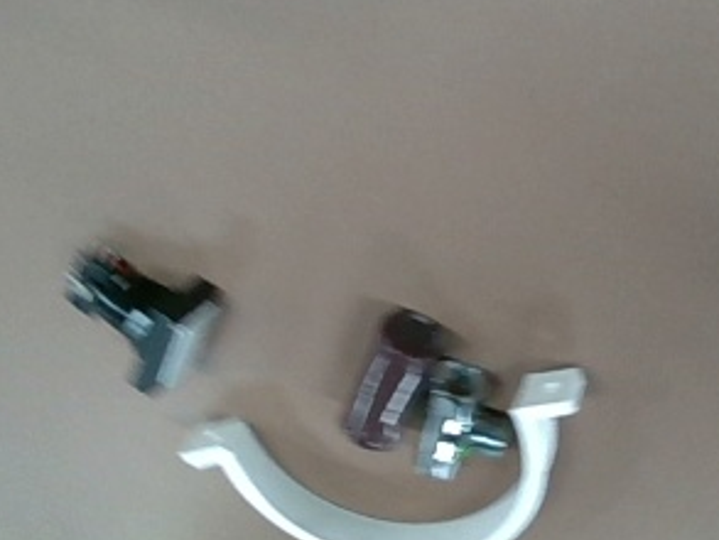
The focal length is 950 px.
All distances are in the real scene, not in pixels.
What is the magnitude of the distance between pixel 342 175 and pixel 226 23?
0.07 meters

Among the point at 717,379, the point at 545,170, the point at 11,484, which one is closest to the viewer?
the point at 545,170

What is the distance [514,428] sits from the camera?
422 mm

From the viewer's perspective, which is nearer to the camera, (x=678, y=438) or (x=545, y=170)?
(x=545, y=170)

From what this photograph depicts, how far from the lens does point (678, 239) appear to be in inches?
13.99

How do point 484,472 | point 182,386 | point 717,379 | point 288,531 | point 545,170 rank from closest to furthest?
point 545,170, point 717,379, point 484,472, point 182,386, point 288,531

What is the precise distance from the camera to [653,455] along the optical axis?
0.41 metres

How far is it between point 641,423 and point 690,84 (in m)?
0.16

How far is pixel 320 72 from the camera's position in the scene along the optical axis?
36.7cm

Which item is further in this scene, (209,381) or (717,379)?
(209,381)

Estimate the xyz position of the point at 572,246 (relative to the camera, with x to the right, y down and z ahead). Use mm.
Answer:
(85, -9, 372)

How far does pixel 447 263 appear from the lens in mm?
394

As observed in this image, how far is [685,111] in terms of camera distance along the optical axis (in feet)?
1.08

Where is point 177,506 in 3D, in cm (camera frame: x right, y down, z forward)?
(-9.6, 12.8, 52.7)

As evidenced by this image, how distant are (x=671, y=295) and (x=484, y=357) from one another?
0.09m

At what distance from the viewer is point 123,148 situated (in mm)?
413

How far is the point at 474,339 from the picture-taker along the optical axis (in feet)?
1.35

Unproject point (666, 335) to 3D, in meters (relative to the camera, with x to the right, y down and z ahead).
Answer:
(0.126, 0.027, 0.379)

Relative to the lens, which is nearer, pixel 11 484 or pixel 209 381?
pixel 209 381

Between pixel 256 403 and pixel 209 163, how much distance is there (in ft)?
0.42

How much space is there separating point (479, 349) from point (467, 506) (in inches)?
3.82

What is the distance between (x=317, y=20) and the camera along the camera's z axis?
0.36m

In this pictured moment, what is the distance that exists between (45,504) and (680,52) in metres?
0.43
